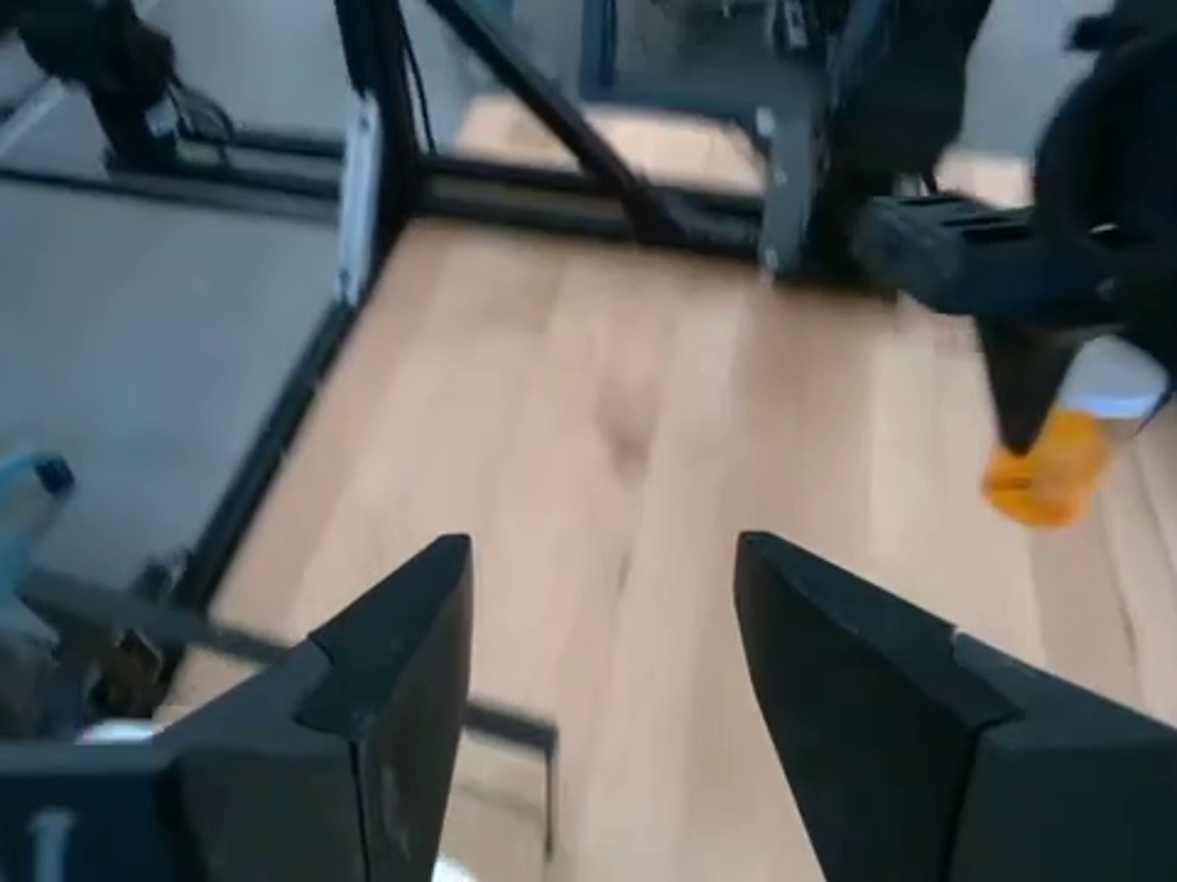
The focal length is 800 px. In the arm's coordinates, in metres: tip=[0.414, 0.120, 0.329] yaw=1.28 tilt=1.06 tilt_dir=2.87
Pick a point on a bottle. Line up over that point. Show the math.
Bottle: at (1055, 461)
Going straight down, the gripper lands: below the image
Error right in the image ≈ 0.175 m
Error up in the image ≈ 0.129 m
Image right, in the arm's axes = (cos(yaw), sin(yaw)) = (cos(1.28), sin(1.28)) = (0.287, 0.958)
Image up, in the arm's axes = (-sin(yaw), cos(yaw)) = (-0.958, 0.287)
Move = error right × image right + error up × image up = 0.175 × (0.287, 0.958) + 0.129 × (-0.958, 0.287) = (-0.073, 0.205) m
Goal = tip + move = (0.414, 0.120) + (-0.073, 0.205) = (0.341, 0.325) m
Length of the move = √((-0.073)² + 0.205²) = 0.218 m
Lined up before moving (within 0.02 m)? 0.218 ≥ 0.02, so no
